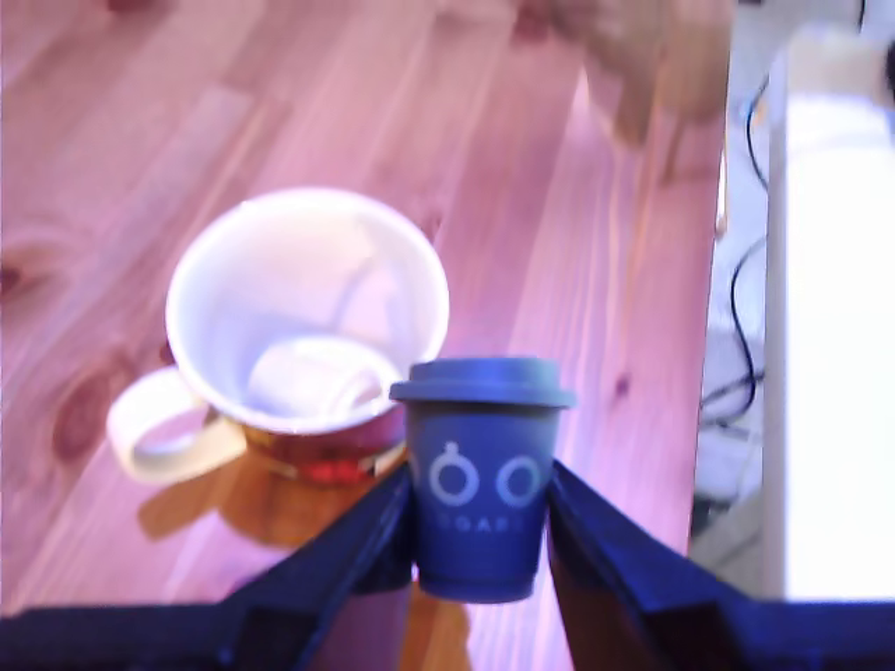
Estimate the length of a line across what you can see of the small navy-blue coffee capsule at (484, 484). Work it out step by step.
True span ≈ 4.1 cm
Edge pixels: (481, 359), (488, 603)
Apparent span = √((488 - 481)² + (603 - 359)²) = 244 px
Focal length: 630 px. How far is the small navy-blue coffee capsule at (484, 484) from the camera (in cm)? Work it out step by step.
Depth = focal length × true span / apparent span = 630 × 4.1 / 244 = 10.6 cm
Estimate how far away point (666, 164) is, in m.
0.35
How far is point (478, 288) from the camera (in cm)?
29.5
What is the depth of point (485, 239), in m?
0.31
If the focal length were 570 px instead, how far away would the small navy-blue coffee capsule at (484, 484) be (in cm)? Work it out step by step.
Depth = focal length × true span / apparent span = 570 × 4.1 / 244 = 9.6 cm
